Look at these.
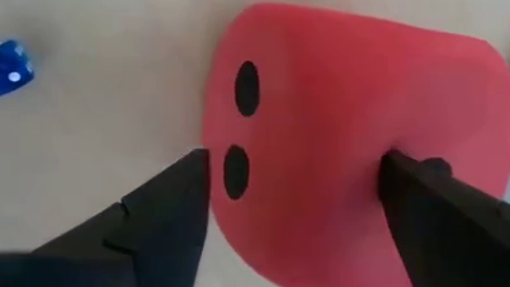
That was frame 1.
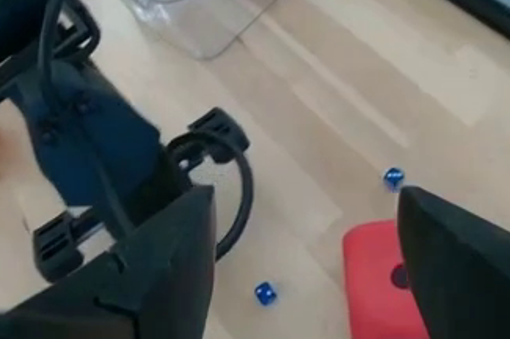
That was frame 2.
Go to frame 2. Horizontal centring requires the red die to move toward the left.
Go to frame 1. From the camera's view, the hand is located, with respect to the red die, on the left.
